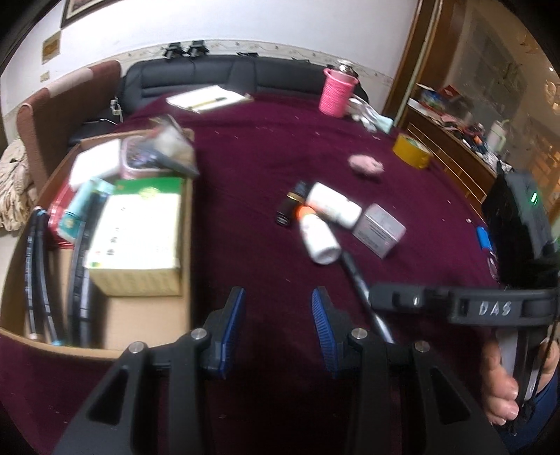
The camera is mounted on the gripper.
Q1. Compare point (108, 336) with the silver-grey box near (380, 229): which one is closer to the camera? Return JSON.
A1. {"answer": "point (108, 336)"}

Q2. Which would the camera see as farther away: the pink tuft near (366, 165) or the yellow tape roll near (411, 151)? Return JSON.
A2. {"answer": "yellow tape roll"}

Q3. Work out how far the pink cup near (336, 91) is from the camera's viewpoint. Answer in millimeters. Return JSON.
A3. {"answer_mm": 498}

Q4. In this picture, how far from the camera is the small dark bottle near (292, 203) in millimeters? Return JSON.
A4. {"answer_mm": 235}

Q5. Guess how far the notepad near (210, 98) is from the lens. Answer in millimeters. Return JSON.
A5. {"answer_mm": 481}

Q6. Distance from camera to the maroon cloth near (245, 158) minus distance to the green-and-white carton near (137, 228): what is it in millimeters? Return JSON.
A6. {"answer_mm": 175}

